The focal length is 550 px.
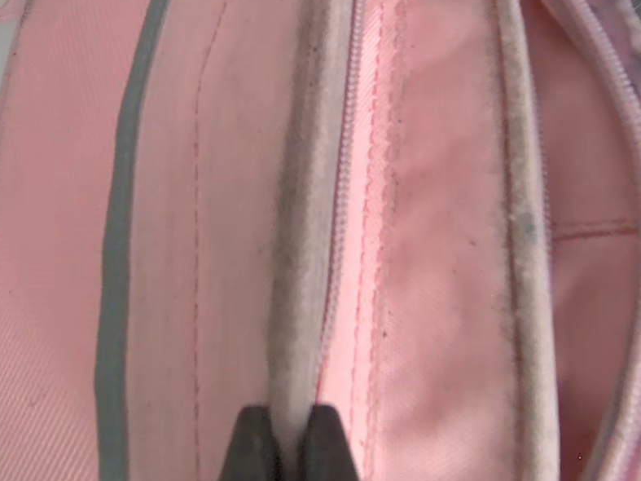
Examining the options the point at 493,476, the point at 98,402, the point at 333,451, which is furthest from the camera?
the point at 98,402

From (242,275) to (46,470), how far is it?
90 mm

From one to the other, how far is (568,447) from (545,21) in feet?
0.279

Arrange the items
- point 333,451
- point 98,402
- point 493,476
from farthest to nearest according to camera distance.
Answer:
point 98,402
point 493,476
point 333,451

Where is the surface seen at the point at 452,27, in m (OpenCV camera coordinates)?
(0.029, -0.045, 0.119)

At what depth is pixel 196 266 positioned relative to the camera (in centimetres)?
11.6

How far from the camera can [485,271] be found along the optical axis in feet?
0.372

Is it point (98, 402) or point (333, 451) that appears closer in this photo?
point (333, 451)

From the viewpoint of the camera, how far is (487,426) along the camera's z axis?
0.110 metres

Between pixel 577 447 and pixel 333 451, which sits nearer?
pixel 333 451

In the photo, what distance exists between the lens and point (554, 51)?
0.125 m

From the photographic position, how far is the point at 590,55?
0.394ft

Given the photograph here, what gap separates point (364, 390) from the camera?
0.113 meters

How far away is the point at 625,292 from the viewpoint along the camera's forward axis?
11.7cm

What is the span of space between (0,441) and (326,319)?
11.3 centimetres

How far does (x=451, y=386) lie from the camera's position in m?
0.112

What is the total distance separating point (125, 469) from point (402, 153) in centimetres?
9.3

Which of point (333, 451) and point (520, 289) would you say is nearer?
point (333, 451)

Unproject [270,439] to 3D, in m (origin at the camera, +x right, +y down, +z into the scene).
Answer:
(-0.008, 0.028, 0.091)

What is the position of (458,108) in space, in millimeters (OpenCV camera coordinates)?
(29, -27, 117)

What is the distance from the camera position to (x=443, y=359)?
0.113 meters

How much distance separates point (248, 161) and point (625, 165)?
7.8 centimetres

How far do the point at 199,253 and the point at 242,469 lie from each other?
0.149 feet
